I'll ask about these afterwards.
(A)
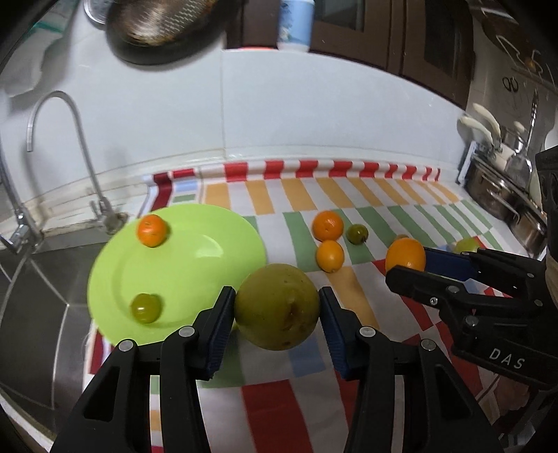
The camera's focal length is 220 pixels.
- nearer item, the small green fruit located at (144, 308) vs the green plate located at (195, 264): The small green fruit
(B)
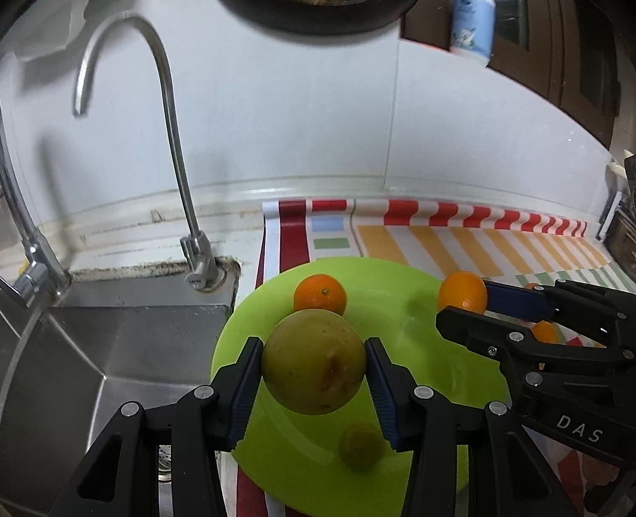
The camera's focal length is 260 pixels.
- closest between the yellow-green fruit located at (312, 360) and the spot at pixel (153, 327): The yellow-green fruit located at (312, 360)
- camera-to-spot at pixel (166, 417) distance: 62 millimeters
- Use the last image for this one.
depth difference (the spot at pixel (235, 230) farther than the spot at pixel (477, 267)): 46 millimeters
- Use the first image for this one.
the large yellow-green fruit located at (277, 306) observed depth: 95 millimeters
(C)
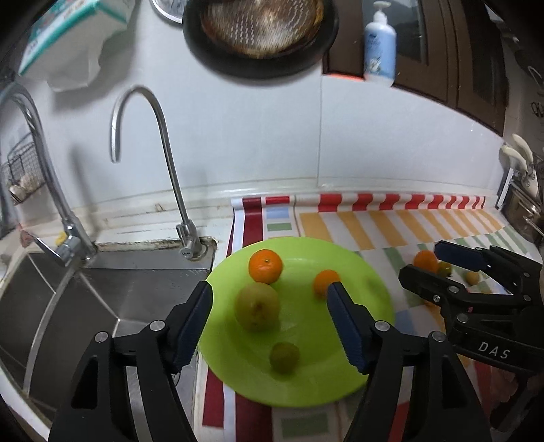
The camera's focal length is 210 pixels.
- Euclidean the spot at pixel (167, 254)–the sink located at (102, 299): 151 millimeters
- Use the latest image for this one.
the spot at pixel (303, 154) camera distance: 340 millimeters
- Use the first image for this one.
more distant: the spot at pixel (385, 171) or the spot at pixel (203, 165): The spot at pixel (385, 171)
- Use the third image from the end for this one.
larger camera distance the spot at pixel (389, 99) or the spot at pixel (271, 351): The spot at pixel (389, 99)
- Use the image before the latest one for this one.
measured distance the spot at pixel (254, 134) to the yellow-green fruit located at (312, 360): 267 millimeters
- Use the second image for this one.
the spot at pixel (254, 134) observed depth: 273 millimeters
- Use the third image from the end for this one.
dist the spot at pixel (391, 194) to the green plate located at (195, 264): 388 millimeters
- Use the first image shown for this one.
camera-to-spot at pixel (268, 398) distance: 138 millimeters
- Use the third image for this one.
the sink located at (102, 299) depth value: 253 millimeters
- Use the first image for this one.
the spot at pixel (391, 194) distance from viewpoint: 393 millimeters
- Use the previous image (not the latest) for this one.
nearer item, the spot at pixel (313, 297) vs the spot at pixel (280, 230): The spot at pixel (313, 297)
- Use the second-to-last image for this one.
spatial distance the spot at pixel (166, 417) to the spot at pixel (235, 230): 285 millimeters
